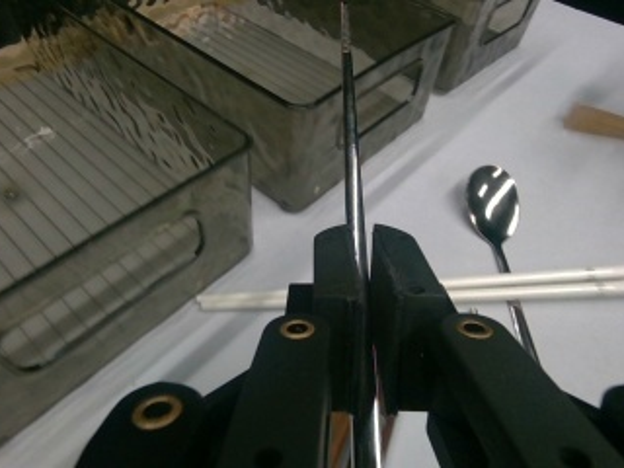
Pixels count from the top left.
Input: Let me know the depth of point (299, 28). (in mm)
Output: ~374 millimetres.
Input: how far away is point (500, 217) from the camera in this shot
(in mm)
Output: ~256 millimetres.
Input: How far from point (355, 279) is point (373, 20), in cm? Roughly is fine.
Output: ~29 centimetres.
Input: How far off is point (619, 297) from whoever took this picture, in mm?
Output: ~239 millimetres.
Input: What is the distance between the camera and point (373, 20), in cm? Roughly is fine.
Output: ~32 centimetres.
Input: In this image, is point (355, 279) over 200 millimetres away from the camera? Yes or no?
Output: No.
